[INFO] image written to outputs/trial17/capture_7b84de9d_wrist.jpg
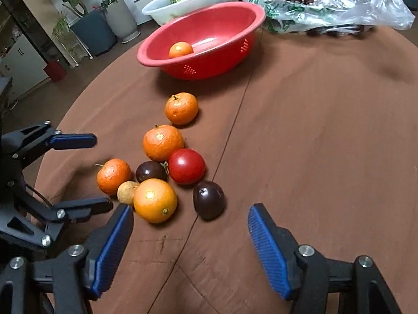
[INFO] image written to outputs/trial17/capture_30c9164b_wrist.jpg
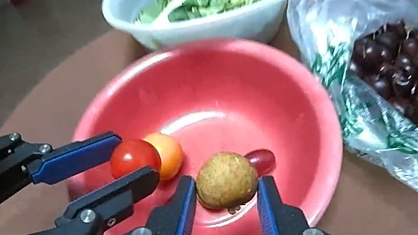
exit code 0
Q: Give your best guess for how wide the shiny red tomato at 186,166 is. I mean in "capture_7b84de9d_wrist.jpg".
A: 1.2 inches
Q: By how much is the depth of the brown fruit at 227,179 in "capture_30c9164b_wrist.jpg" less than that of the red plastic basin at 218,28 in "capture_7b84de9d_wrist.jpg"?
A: 8.7 inches
